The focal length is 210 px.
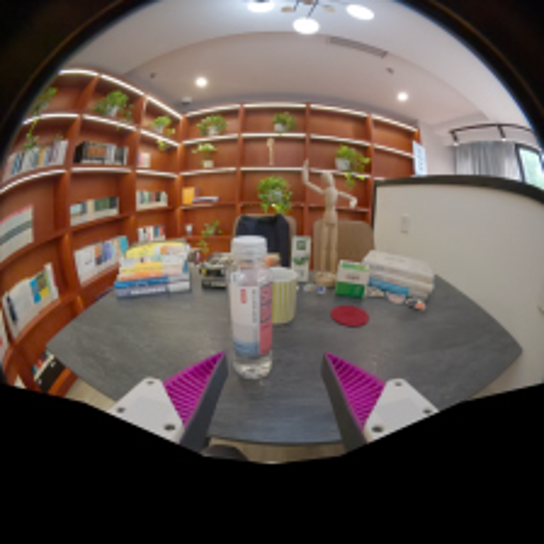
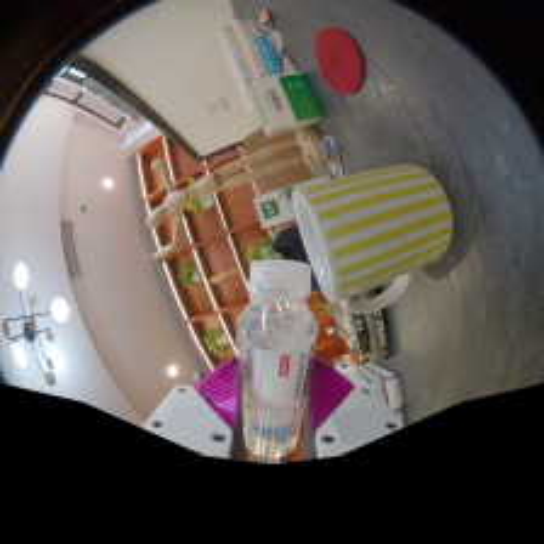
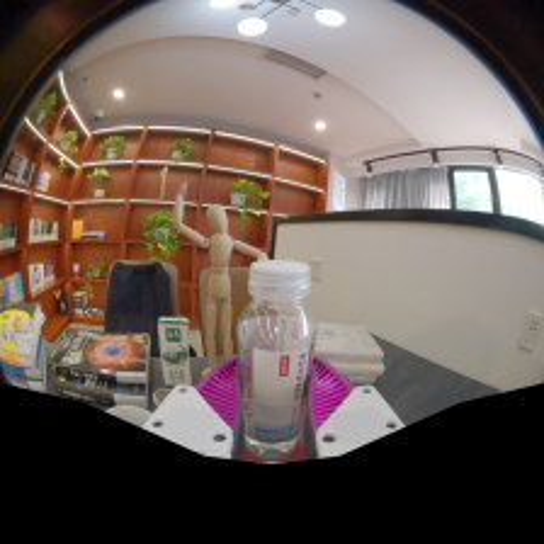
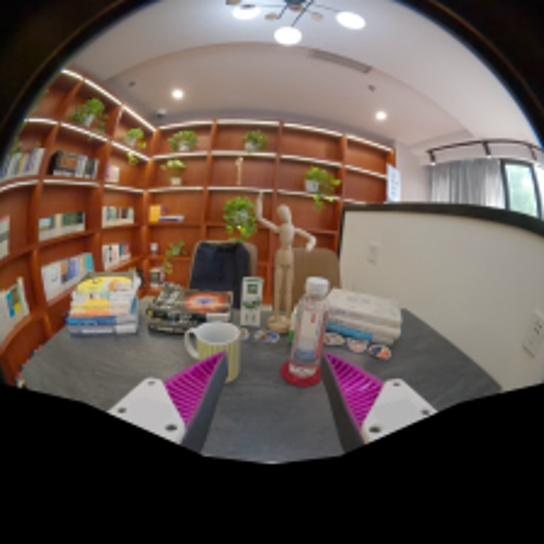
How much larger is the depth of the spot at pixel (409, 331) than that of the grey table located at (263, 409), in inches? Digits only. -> 10.3
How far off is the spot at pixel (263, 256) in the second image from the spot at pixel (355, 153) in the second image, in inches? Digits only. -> 78.4
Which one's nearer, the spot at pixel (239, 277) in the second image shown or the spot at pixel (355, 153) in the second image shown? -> spot at pixel (355, 153) in the second image shown
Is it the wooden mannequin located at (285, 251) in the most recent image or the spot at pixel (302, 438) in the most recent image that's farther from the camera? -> wooden mannequin located at (285, 251) in the most recent image
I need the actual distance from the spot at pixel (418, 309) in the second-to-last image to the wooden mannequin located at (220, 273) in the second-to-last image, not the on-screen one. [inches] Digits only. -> 22.0
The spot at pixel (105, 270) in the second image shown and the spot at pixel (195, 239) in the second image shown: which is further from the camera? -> spot at pixel (195, 239) in the second image shown
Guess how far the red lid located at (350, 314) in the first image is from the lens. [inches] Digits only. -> 18.8
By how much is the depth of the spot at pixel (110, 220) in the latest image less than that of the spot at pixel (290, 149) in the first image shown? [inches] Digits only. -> 20.8
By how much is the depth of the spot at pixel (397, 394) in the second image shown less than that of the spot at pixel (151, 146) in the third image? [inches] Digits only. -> 59.1
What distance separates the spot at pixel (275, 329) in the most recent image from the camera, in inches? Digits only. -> 21.7
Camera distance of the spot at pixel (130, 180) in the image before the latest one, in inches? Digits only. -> 65.2
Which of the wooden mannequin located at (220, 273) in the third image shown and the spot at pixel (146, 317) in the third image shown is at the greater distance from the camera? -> spot at pixel (146, 317) in the third image shown
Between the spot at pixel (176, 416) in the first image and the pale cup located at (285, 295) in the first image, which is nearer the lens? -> spot at pixel (176, 416) in the first image
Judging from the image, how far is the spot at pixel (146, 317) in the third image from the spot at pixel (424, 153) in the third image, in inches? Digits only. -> 118.3
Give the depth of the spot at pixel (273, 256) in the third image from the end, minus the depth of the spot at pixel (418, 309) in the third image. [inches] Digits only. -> 65.0
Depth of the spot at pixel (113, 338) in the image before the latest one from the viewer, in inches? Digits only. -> 12.8
